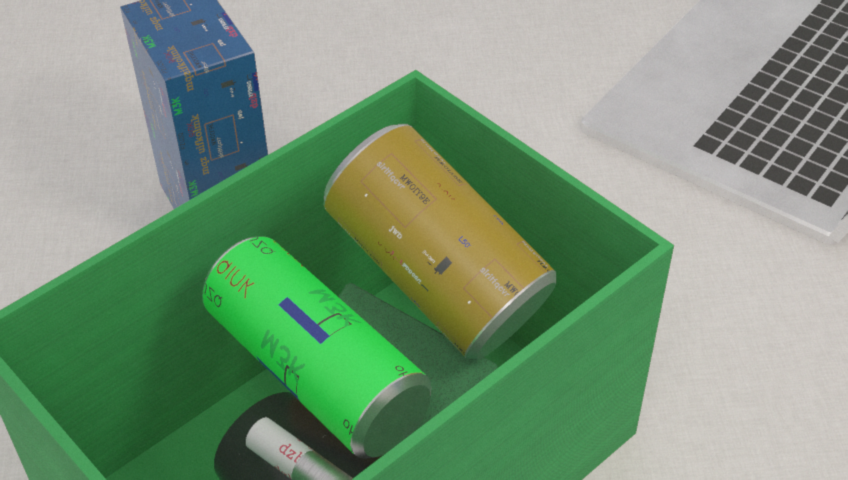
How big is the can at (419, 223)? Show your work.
Physical span ≈ 13.0 cm
Edges: (350, 154), (521, 325)
Span in pixels = √((521 - 350)² + (325 - 154)²) = 242 px
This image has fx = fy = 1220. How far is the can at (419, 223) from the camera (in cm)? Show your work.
Distance from the camera = focal length × physical span / span in pixels = 1220 × 13.0 / 242 = 65.5 cm
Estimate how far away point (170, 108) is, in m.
0.761
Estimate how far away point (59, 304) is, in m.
0.628
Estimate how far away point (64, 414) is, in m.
0.677
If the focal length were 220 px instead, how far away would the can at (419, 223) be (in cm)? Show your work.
Distance from the camera = focal length × physical span / span in pixels = 220 × 13.0 / 242 = 11.8 cm
